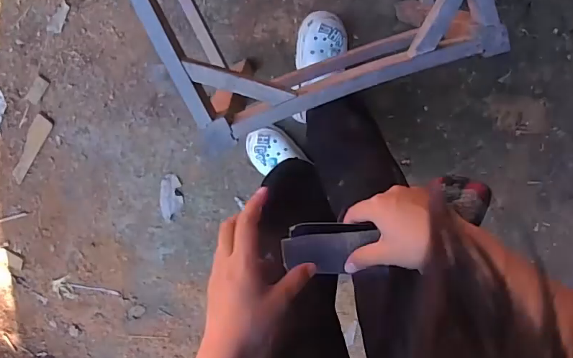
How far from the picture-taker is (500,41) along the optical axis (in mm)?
486

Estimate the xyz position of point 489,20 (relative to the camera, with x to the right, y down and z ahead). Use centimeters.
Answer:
(23.9, -20.6, 47.9)

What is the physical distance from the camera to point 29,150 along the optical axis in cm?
96.8

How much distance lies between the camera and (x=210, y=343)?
33.0cm

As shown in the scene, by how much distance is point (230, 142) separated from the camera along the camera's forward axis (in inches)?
20.75

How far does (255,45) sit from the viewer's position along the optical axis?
90.6cm

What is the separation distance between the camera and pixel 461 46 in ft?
1.638

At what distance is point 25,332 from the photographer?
1237 mm

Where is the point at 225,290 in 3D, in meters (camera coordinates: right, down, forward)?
(-0.050, 0.090, 0.352)

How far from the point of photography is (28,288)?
1150 mm

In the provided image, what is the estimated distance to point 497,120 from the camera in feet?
3.247
